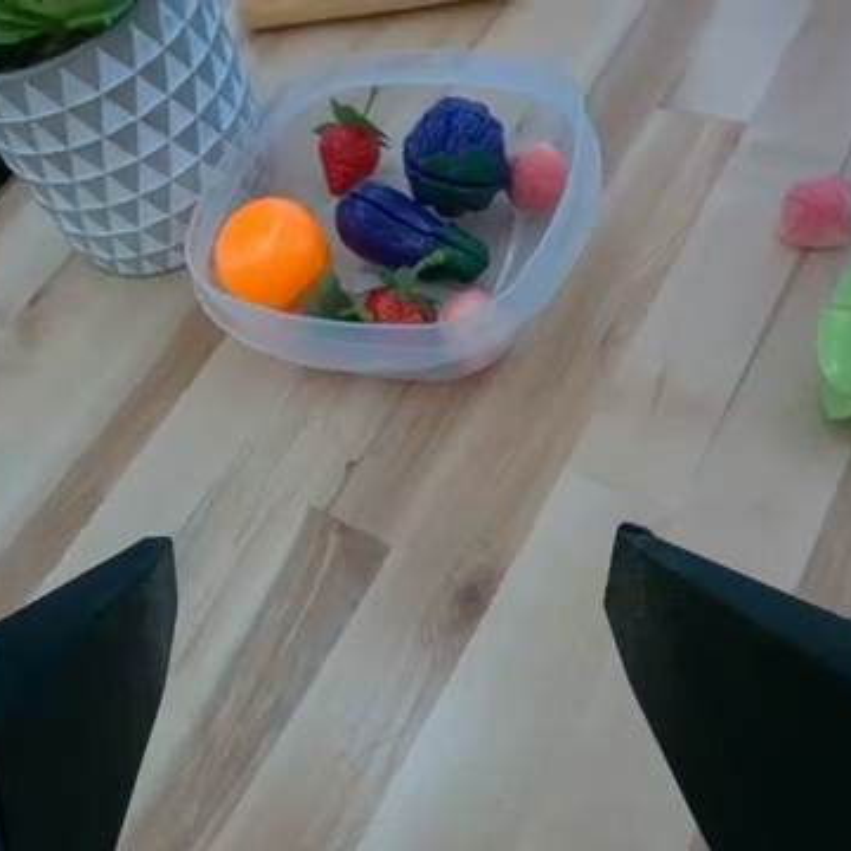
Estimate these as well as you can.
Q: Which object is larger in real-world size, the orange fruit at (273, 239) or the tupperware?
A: The tupperware
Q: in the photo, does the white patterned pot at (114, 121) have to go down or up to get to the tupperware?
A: Down
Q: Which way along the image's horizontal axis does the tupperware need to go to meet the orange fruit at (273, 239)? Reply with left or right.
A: Left
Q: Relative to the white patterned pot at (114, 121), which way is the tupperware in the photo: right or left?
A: Right
